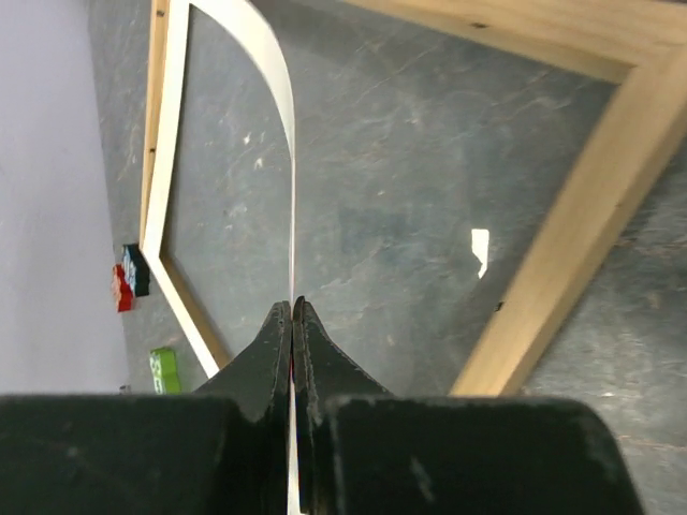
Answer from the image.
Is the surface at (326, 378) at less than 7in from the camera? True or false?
true
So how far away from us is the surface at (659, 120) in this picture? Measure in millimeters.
about 129mm
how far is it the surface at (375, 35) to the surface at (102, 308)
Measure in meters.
about 0.754m
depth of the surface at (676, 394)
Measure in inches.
about 5.8in
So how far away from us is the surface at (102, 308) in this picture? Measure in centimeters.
about 79.5cm
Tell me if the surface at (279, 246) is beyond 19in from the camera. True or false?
false
